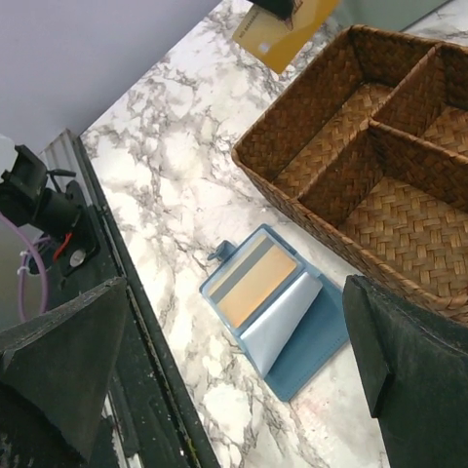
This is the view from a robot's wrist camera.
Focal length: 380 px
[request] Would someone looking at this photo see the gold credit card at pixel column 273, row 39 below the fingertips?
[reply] no
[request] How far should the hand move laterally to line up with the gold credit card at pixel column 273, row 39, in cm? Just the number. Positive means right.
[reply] 2.5
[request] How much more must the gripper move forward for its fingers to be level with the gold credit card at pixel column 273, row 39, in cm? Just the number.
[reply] 24.6
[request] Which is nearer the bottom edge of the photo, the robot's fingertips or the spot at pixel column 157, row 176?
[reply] the robot's fingertips
